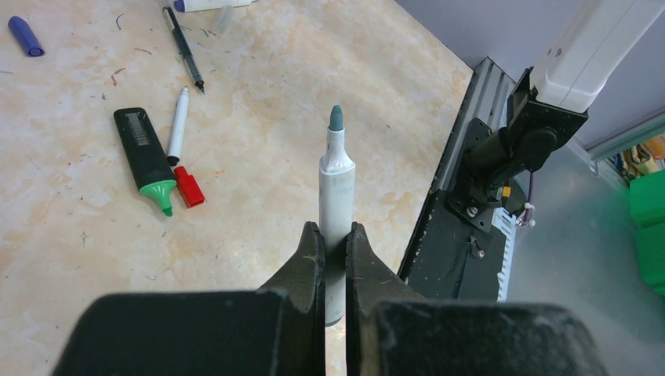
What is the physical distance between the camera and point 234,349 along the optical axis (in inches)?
1.19

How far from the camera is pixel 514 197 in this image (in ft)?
1.627

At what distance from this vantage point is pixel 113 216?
0.246 metres

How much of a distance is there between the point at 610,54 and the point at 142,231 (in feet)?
1.368

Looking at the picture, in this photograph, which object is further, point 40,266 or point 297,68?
point 297,68

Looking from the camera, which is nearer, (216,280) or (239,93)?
(216,280)

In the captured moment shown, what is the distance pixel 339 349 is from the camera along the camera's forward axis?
0.084 m

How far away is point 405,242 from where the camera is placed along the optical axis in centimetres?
36.4

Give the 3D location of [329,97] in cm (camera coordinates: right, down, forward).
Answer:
(-1.0, -10.9, 40.9)

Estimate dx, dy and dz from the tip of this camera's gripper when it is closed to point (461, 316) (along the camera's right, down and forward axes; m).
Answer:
(0.012, -0.007, -0.117)

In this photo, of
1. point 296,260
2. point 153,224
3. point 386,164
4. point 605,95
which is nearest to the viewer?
point 296,260

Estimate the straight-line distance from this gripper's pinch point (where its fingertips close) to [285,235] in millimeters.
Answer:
163

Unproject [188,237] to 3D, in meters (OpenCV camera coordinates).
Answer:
(-0.117, 0.039, 0.264)

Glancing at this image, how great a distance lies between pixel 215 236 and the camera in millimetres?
274

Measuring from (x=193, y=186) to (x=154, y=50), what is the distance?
152 millimetres

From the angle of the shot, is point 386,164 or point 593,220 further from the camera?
point 593,220

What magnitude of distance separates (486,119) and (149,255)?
0.524 m

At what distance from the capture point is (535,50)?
2.070ft

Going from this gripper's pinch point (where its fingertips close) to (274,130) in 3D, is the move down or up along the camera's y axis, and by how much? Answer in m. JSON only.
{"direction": "up", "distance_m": 0.079}

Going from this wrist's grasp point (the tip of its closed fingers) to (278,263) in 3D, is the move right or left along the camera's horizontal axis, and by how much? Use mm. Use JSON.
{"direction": "left", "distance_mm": 51}

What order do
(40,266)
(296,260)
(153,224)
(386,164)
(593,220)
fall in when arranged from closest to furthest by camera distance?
(296,260), (40,266), (153,224), (386,164), (593,220)

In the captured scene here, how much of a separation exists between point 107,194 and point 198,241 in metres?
0.074

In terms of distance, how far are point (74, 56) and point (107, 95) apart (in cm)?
4.4

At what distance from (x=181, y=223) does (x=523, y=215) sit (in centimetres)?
44.7

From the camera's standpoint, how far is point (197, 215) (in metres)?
0.275

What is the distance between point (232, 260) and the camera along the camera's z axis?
27.2cm

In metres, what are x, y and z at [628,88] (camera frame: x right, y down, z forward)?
(0.524, -0.179, 0.605)
